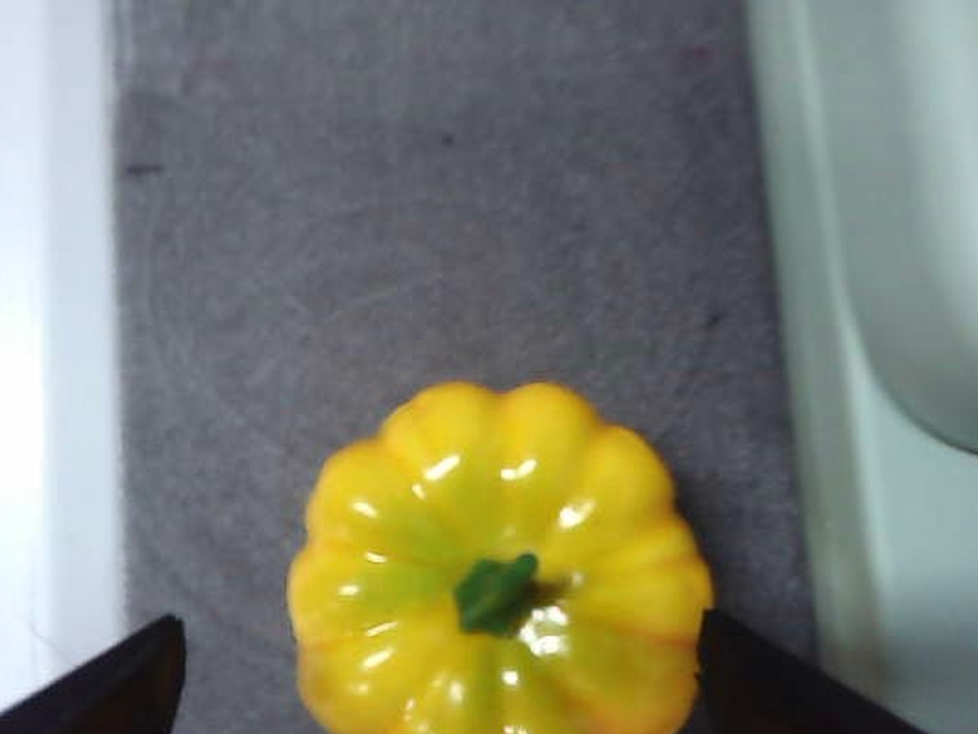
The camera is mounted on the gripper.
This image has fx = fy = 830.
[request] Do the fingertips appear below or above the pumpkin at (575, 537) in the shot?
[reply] below
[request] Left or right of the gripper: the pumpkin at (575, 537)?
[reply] right
